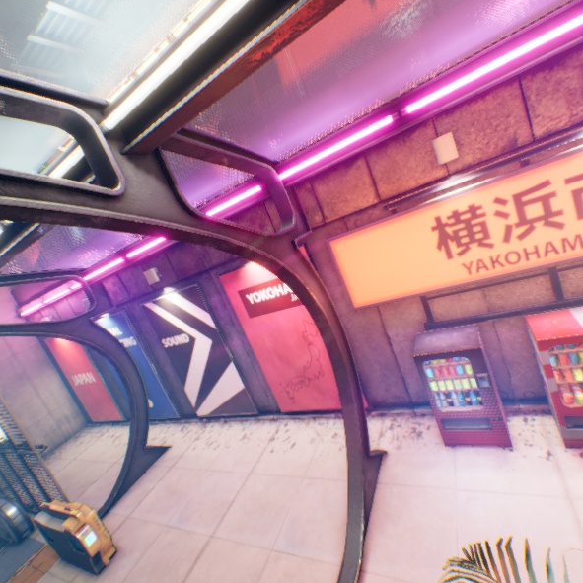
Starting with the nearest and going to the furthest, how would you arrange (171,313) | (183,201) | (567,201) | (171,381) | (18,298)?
1. (183,201)
2. (567,201)
3. (171,313)
4. (171,381)
5. (18,298)

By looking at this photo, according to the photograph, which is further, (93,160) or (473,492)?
(473,492)

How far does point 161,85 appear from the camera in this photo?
9.04ft

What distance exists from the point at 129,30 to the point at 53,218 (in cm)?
1424

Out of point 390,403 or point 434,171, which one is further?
point 390,403

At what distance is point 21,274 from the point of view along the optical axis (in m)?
7.90

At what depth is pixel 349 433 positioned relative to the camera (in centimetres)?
594

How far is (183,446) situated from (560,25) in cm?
1211

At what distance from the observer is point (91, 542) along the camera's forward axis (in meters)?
6.36

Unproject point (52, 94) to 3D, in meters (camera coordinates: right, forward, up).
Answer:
(-2.01, 2.58, 1.66)

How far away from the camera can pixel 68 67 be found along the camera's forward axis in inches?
544

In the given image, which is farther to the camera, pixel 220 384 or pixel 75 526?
pixel 220 384

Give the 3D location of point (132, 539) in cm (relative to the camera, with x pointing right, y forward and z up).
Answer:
(-362, 716, -562)

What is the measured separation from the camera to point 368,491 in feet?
18.9

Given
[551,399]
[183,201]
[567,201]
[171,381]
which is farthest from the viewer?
[171,381]

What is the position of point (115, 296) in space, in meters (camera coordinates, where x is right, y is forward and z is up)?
(-6.02, 10.63, -0.16)

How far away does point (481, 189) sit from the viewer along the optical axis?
5205mm

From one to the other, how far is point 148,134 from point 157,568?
7.76 metres

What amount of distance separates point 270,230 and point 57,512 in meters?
7.93

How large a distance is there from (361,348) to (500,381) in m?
2.79

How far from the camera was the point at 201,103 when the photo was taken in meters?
2.68

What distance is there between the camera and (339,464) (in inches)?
272

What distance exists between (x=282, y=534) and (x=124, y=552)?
12.5ft
